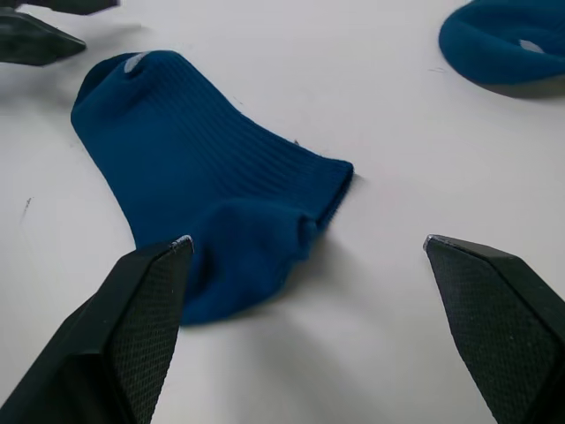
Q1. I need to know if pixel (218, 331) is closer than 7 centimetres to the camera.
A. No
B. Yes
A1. A. No

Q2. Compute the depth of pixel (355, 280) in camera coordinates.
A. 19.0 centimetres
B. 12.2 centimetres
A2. B. 12.2 centimetres

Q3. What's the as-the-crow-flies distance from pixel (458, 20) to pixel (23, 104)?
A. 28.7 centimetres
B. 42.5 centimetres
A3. A. 28.7 centimetres

